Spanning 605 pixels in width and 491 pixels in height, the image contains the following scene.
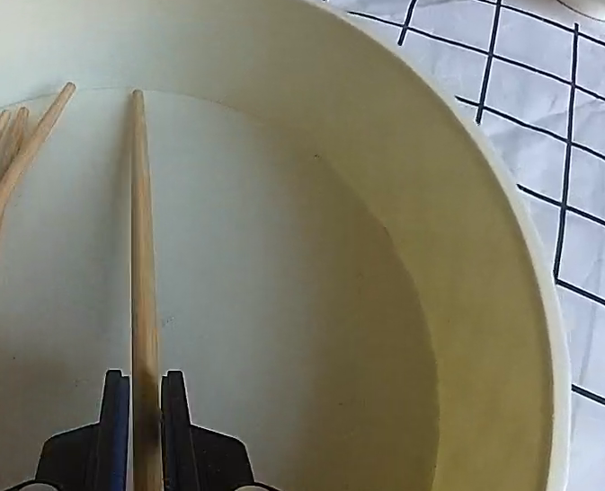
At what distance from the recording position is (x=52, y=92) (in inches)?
8.35

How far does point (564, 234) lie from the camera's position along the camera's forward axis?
0.708 feet

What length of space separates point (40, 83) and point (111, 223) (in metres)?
0.080

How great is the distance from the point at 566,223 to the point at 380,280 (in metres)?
0.104

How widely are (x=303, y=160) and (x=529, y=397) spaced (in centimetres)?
12.0

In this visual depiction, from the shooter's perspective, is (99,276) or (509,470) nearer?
(509,470)

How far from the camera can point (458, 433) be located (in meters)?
0.137

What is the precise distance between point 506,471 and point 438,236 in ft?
0.225

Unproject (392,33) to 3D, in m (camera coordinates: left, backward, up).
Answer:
(-0.052, -0.274, 0.109)

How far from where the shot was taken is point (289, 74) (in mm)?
183

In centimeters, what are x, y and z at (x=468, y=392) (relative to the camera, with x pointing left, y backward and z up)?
(-4.5, -13.6, -3.7)

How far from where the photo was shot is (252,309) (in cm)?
16.8

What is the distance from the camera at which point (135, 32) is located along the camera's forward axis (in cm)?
19.4

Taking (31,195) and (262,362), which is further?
(31,195)

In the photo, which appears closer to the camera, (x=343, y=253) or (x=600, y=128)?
(x=343, y=253)

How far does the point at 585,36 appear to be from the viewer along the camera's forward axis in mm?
267

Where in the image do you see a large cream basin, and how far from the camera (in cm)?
[535, 264], 11.1 cm

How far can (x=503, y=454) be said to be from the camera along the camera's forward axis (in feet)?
0.355
